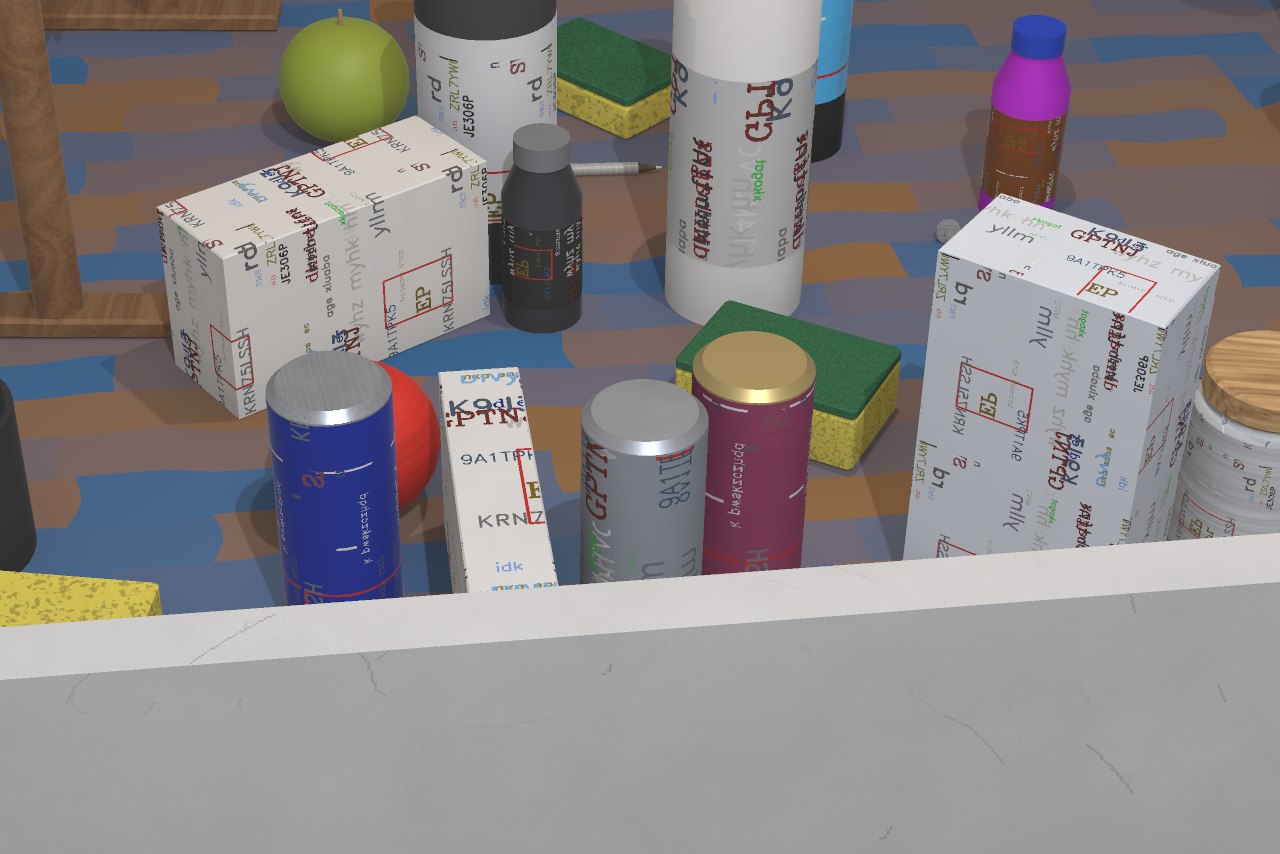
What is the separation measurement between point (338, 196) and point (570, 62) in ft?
1.037

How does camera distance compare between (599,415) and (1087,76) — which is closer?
(599,415)

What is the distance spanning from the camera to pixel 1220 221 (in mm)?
1339

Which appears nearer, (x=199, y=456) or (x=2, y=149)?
(x=199, y=456)

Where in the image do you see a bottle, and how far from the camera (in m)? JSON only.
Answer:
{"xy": [542, 233], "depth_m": 1.191}

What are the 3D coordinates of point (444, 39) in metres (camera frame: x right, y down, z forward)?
(-0.102, -0.202, 1.184)

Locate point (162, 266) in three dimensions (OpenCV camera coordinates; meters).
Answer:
(-0.268, -0.090, 1.275)

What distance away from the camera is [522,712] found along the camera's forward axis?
23.08 inches

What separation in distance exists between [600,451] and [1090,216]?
0.517m

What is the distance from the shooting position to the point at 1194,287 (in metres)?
0.933

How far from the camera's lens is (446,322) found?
48.08 inches

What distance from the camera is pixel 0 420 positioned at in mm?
1017

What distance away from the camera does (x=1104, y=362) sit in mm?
934

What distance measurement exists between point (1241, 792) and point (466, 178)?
642 mm

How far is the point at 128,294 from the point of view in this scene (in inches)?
48.38

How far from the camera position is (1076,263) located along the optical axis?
946 mm

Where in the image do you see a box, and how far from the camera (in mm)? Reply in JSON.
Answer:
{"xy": [326, 258], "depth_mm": 1144}

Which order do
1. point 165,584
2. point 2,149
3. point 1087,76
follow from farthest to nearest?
point 1087,76, point 2,149, point 165,584

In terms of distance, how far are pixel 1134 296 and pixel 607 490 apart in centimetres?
23.0
